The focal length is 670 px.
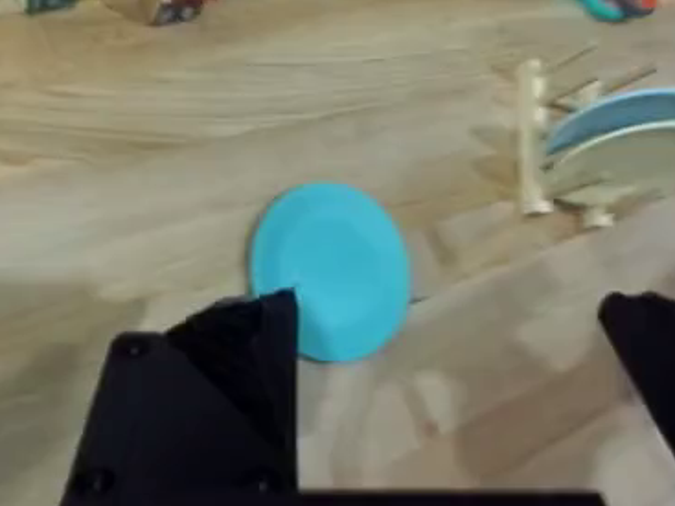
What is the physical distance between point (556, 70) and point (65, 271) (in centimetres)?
43.6

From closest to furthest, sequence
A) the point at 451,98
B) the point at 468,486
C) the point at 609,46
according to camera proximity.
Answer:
1. the point at 468,486
2. the point at 451,98
3. the point at 609,46

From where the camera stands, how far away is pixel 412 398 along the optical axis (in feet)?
1.464

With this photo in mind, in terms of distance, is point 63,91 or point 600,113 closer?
point 63,91

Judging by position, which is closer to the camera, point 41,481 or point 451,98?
point 41,481

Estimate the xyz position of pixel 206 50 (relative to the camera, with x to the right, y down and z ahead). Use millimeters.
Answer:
(-82, -127, 417)

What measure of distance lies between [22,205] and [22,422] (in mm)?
112

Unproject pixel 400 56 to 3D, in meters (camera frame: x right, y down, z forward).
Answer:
(0.045, -0.145, 0.497)

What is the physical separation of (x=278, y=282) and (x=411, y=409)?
126 millimetres

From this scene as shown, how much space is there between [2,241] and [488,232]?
332 millimetres

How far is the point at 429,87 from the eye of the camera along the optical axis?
50.4 cm

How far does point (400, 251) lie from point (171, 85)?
18.1 cm

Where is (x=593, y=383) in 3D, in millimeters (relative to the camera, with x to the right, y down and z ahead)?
(199, 102, 535)

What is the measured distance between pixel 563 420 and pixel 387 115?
262 mm

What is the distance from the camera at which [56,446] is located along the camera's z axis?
1.082 feet

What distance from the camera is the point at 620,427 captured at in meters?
0.542

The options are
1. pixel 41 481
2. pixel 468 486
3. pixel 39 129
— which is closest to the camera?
pixel 41 481

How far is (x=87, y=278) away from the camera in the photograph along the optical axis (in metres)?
0.353

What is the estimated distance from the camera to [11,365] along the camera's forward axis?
32.6 cm

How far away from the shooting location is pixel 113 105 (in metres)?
0.379

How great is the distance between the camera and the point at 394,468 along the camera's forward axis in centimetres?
42.9

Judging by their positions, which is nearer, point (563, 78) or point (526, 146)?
point (526, 146)

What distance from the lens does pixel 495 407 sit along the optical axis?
0.480m
